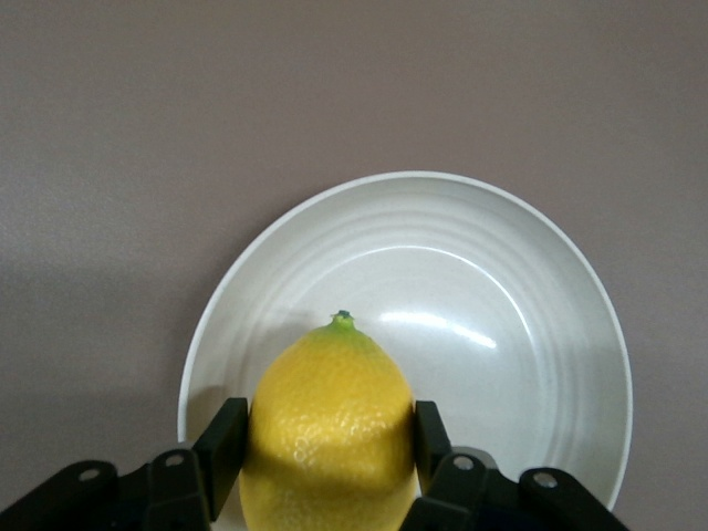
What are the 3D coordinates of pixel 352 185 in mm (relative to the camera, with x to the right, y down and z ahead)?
(-2, -34, 171)

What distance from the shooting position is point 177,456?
4.47 inches

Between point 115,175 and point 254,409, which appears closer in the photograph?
point 254,409

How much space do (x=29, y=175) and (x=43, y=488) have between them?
0.421ft

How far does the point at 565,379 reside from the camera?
19.9 centimetres

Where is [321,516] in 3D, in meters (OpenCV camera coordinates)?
(-0.011, 0.072, 0.124)

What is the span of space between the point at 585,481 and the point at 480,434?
50 millimetres

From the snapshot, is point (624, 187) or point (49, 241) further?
point (624, 187)

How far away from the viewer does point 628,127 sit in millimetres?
233

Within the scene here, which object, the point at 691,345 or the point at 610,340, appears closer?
the point at 610,340

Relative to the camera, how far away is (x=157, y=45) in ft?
0.604

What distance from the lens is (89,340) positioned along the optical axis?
17.1cm

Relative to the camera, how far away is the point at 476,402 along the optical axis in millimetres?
199

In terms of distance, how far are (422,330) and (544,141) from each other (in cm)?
11.9

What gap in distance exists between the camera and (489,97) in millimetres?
217

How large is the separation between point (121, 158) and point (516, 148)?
18.5 cm

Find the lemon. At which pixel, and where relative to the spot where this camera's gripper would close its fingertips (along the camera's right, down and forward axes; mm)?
(330, 431), offset (2, -13, -35)

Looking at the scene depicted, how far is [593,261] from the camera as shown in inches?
8.77
